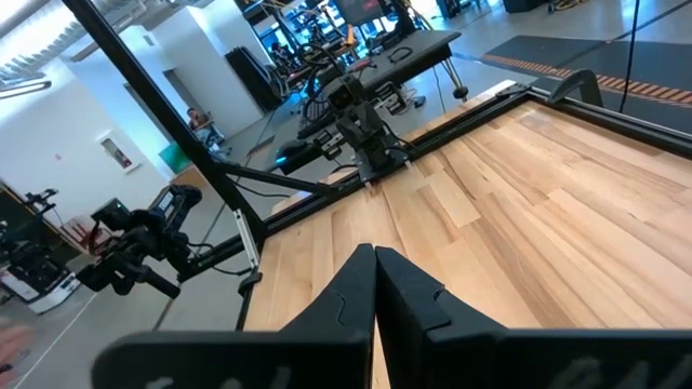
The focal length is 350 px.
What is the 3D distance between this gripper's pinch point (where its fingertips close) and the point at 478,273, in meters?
0.417

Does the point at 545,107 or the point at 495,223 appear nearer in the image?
the point at 495,223

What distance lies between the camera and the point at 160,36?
5689mm

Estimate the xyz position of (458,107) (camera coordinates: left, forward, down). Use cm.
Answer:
(-31.5, 96.1, -24.6)

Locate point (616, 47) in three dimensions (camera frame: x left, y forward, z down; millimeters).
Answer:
(-2159, 2747, -1190)

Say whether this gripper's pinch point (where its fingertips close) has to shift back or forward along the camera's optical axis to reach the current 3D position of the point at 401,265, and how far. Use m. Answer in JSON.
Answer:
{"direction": "back", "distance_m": 0.021}

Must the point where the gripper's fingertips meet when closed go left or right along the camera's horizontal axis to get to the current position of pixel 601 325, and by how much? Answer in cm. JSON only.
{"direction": "right", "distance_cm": 24.7}

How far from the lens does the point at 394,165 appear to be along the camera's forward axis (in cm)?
84.3

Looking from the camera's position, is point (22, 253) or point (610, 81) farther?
point (22, 253)

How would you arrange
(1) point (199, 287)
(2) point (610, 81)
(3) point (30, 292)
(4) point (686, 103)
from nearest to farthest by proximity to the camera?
(4) point (686, 103) < (2) point (610, 81) < (1) point (199, 287) < (3) point (30, 292)

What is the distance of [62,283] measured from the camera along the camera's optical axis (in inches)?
177.77

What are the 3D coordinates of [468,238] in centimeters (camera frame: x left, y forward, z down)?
(-19.2, 54.2, 6.4)

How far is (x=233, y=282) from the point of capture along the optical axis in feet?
2.750

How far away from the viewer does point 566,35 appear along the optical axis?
345.7cm

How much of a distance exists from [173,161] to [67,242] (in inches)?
72.28

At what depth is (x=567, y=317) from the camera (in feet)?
1.217

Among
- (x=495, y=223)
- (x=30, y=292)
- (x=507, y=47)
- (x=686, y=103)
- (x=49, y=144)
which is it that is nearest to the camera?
(x=495, y=223)

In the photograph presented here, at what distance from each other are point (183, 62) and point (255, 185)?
5.948 meters

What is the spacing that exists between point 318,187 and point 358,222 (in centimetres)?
17.7

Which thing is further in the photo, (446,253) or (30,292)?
(30,292)

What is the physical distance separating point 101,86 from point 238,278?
5.745 meters

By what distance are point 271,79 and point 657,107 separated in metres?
5.396

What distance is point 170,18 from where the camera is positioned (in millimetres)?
5633

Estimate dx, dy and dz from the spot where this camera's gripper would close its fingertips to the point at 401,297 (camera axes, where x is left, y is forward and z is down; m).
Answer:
(-0.001, -0.036, 0.003)

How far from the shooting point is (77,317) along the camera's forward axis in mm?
3797

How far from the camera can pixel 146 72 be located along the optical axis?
740mm

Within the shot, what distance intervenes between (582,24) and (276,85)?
175.54 inches
